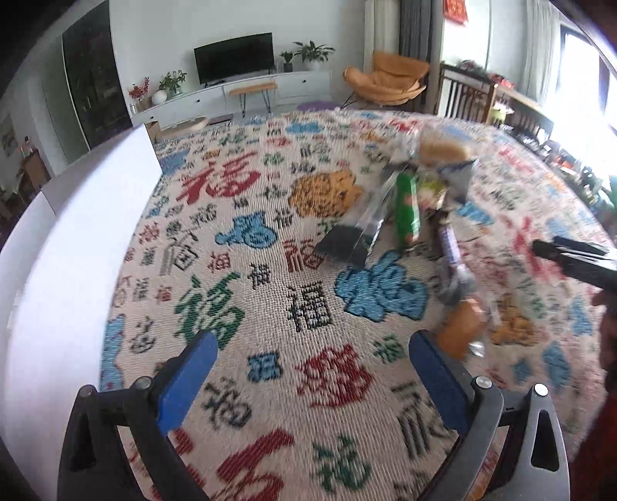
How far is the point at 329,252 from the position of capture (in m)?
0.204

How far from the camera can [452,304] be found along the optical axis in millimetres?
181

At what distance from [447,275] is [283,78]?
8.895 feet

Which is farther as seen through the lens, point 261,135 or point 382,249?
point 261,135

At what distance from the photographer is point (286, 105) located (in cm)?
219.5

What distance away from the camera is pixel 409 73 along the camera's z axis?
5.104ft

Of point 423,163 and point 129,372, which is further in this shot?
point 423,163

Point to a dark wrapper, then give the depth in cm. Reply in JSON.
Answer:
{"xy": [347, 241], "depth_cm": 20.9}

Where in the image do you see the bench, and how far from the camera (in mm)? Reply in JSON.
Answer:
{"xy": [255, 88], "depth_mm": 1872}

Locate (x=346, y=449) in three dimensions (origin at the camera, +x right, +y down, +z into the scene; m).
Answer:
(0.023, 0.122, 0.121)

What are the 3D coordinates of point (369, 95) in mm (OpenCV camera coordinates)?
(459, -1346, 1493)

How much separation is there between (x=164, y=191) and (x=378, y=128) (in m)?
0.435

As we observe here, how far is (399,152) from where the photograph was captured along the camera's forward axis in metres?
0.357

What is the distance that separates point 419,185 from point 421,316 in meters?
0.160

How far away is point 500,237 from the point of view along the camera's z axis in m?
0.233

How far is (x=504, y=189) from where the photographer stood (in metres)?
0.304

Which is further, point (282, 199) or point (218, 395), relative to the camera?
point (282, 199)

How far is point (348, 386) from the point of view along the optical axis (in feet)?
0.490

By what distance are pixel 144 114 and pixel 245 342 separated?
10.184 feet

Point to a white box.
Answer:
[69, 239]

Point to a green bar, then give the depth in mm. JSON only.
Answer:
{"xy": [407, 208], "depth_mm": 218}
